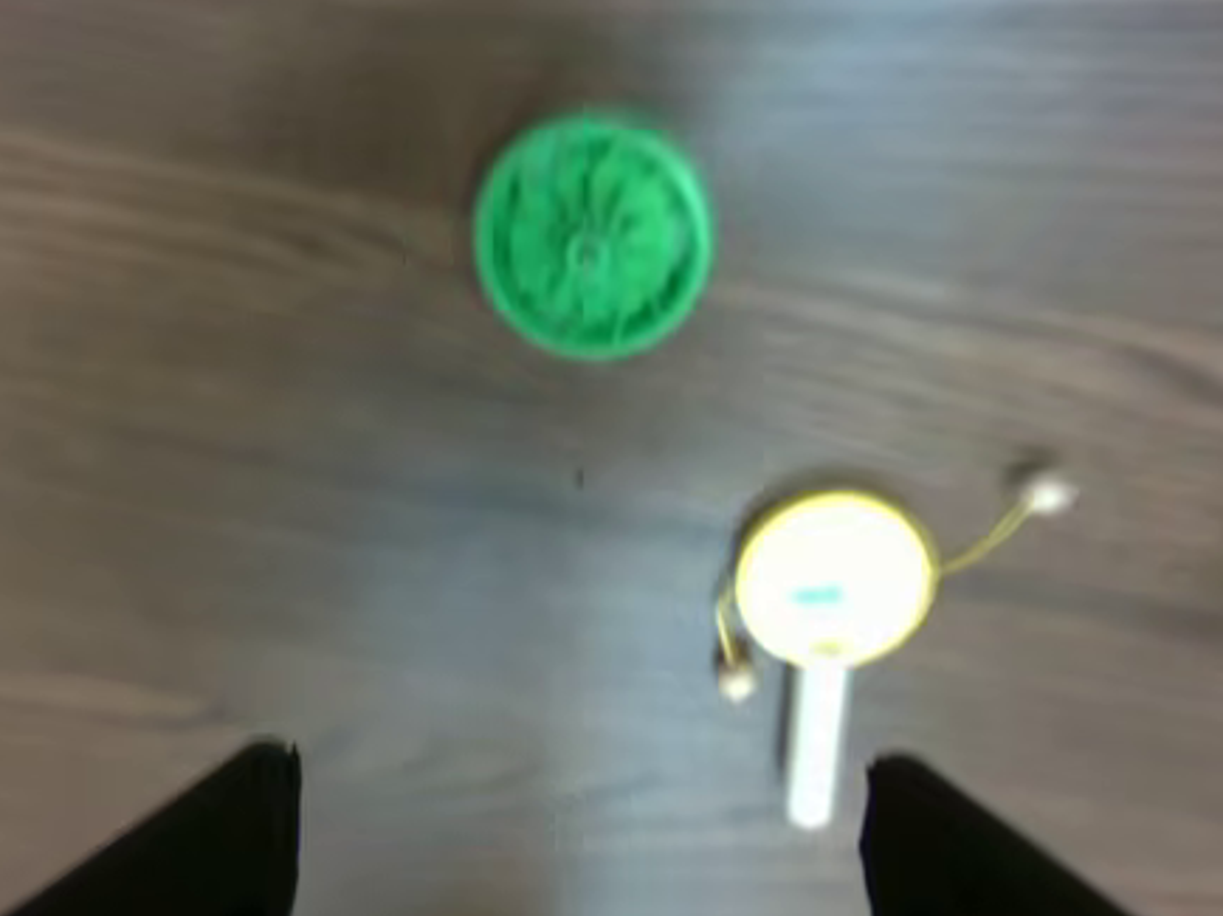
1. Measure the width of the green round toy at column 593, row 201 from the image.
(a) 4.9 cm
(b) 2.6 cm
(a) 4.9 cm
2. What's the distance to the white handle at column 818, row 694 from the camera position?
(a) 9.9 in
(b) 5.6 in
(a) 9.9 in
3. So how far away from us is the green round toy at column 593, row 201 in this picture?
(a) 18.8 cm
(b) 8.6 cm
(a) 18.8 cm
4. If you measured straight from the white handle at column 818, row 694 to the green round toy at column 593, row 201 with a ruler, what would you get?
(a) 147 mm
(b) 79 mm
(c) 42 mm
(a) 147 mm
